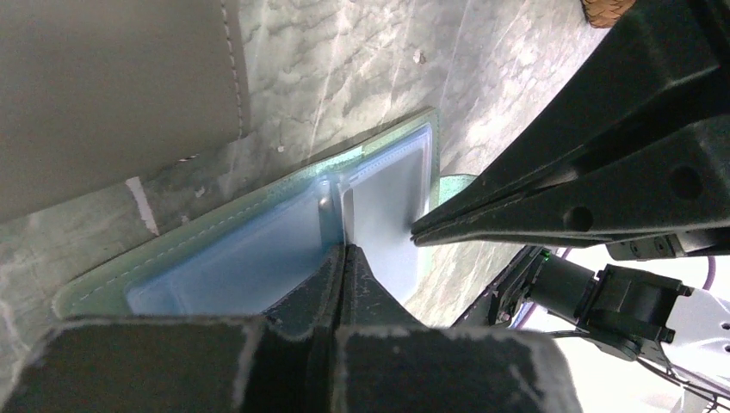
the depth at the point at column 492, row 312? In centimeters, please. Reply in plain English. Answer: The point at column 492, row 312 is at a depth of 38.7 cm.
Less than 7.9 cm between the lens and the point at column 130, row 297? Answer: no
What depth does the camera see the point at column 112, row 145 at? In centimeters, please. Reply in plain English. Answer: In this image, the depth of the point at column 112, row 145 is roughly 7.1 cm.
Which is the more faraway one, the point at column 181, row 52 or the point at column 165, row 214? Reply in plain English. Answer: In this photo, of the point at column 181, row 52 and the point at column 165, row 214, the more distant one is the point at column 165, row 214.
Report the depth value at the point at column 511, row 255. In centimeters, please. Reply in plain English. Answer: The depth at the point at column 511, row 255 is 38.5 cm.
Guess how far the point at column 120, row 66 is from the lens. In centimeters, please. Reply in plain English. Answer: The depth of the point at column 120, row 66 is 6.4 cm.
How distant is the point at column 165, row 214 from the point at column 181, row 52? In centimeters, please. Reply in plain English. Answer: The vector from the point at column 181, row 52 to the point at column 165, row 214 has a length of 4.7 cm.
